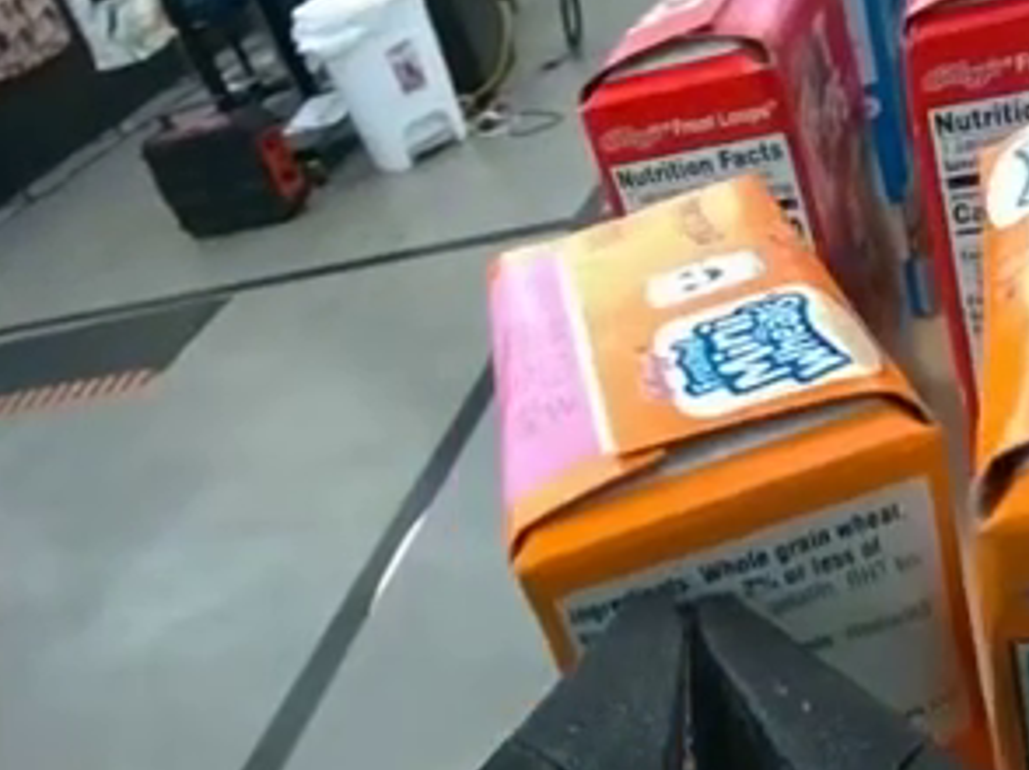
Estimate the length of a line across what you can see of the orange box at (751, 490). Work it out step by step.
Actual size ≈ 4.0 cm
Edge pixels: (509, 525), (942, 464)
Size in the image = √((942 − 509)² + (525 − 464)²) = 437 px
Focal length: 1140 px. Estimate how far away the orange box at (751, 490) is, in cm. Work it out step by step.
Distance from the camera = focal length × actual size / size in the image = 1140 × 4.0 / 437 = 10.4 cm
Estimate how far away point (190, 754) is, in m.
1.831
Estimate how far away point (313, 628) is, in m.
1.993
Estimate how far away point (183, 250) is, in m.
3.939
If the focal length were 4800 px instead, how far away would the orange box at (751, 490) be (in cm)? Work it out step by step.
Distance from the camera = focal length × actual size / size in the image = 4800 × 4.0 / 437 = 43.9 cm
